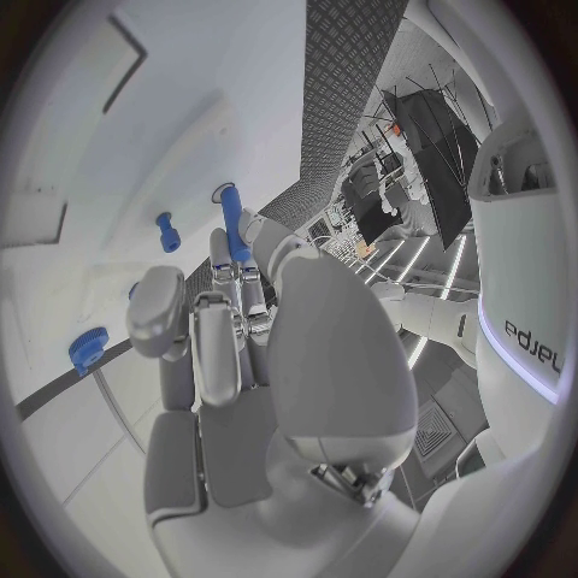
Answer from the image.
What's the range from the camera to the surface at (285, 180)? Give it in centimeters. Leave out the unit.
17.8
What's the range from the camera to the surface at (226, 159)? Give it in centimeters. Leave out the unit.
9.0
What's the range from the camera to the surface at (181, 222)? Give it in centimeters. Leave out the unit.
10.6
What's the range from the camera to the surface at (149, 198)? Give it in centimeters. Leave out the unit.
6.6
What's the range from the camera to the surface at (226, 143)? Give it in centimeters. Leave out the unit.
7.9
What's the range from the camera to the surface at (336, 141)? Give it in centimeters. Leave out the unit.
16.6
